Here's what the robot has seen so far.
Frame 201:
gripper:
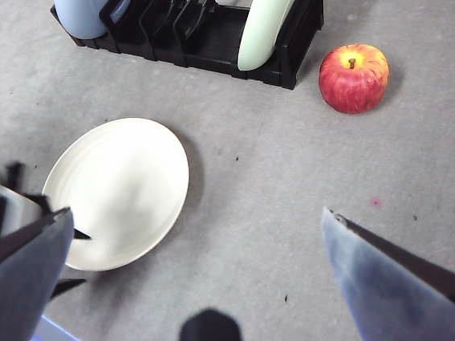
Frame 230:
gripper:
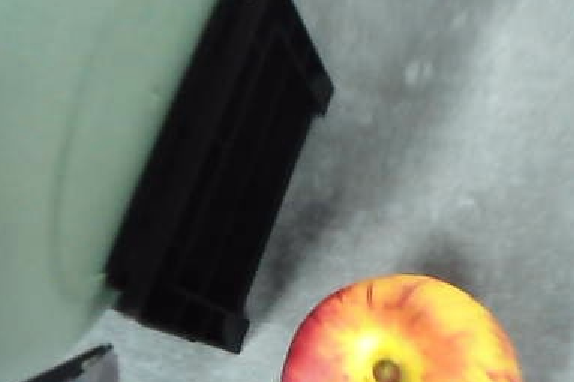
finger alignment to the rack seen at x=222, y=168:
left 4.6 cm, up 1.3 cm
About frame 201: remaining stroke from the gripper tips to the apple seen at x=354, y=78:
26.0 cm
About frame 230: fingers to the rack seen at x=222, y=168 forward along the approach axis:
9.6 cm
